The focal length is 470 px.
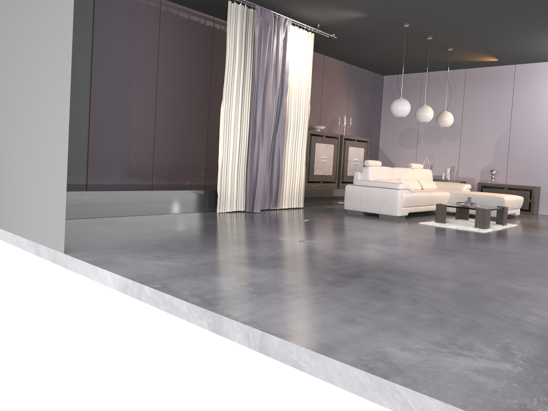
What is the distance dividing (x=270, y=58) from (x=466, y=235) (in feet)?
11.5

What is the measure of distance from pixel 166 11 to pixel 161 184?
254cm

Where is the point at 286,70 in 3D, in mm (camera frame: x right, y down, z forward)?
(178, -1646, 7018)

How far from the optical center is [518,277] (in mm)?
3493

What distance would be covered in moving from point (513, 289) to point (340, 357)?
72.3 inches

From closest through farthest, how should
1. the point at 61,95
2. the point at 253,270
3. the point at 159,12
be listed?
1. the point at 253,270
2. the point at 61,95
3. the point at 159,12

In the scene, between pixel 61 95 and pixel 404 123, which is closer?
pixel 61 95

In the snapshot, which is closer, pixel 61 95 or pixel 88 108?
pixel 61 95

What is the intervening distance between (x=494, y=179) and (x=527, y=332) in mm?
8406

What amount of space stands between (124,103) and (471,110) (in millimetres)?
7355

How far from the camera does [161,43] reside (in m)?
6.92

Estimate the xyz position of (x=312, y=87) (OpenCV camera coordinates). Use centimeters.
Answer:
(78, -192, 962)

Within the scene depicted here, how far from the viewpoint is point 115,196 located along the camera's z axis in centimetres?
545

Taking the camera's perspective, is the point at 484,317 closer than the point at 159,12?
Yes

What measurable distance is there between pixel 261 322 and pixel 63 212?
193 cm

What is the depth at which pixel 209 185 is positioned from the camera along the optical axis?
7.45 meters

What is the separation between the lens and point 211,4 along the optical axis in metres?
6.97

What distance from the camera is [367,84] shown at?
11149mm

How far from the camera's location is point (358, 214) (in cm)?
726

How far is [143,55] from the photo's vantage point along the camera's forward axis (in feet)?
22.0

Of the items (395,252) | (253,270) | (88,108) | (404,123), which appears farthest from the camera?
(404,123)

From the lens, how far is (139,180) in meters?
6.82

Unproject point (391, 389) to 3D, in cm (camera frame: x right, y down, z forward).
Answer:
(41, 73, 167)
